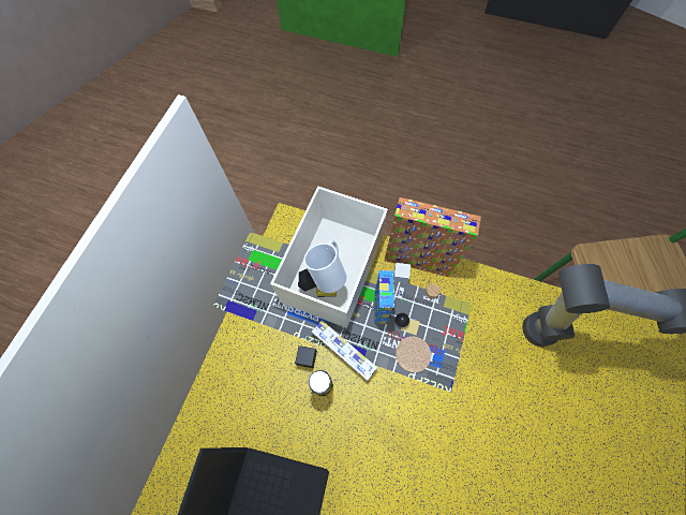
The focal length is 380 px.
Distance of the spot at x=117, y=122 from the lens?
2333mm
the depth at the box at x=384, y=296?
904mm
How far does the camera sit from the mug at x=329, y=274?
898mm
